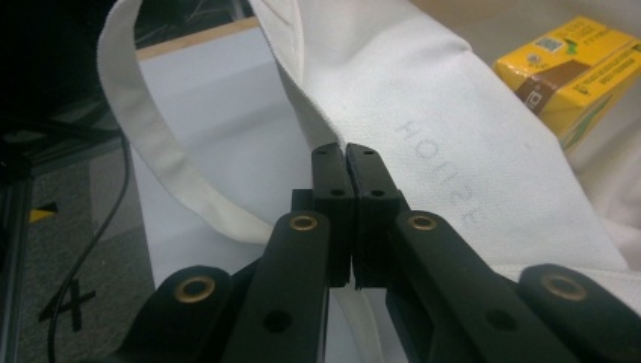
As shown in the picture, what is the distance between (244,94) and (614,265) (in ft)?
0.913

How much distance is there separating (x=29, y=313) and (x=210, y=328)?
113.5 centimetres

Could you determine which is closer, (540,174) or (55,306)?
(540,174)

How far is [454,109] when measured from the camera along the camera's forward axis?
140 mm

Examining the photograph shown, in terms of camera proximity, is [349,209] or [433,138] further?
[433,138]

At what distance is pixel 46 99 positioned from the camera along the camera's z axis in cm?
119.7

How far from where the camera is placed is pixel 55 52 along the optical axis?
115.2 centimetres

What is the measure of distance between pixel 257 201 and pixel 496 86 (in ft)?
0.526

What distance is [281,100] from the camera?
0.970 feet

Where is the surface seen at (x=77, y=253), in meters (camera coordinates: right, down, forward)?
(-0.700, 0.206, 0.937)

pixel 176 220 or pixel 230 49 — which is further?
pixel 230 49

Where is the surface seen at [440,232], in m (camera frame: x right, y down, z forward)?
(0.027, 0.011, 0.073)

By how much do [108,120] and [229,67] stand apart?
1163mm

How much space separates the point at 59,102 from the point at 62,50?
196mm

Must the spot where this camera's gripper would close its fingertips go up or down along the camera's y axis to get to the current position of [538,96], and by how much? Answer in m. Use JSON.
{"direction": "up", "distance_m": 0.032}

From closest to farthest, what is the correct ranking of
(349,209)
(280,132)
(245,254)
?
(349,209), (245,254), (280,132)

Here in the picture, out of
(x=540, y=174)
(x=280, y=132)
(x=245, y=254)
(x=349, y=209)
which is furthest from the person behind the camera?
(x=280, y=132)

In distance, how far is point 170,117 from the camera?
0.288 meters

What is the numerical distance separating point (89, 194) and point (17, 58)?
0.508 metres

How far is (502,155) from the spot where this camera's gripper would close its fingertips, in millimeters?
75

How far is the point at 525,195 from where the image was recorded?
12.2 cm

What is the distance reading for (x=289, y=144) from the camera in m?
0.264

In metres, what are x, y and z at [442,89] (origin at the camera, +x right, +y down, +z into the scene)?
(0.054, -0.041, 0.146)

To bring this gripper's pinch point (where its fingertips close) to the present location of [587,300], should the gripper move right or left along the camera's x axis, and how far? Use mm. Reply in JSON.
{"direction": "right", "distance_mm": 42}

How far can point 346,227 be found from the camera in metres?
0.084

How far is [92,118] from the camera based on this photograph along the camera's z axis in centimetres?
121.3

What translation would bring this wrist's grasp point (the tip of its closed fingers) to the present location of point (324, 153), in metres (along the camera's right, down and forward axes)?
(-0.003, -0.005, 0.003)
